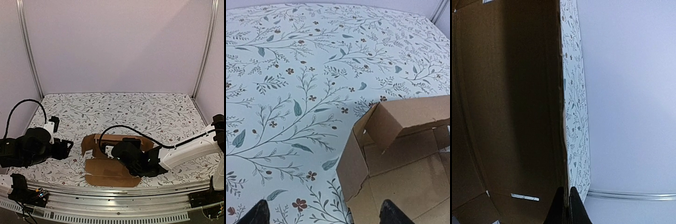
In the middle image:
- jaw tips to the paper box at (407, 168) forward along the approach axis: 14.4 centimeters
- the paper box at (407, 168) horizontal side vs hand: right
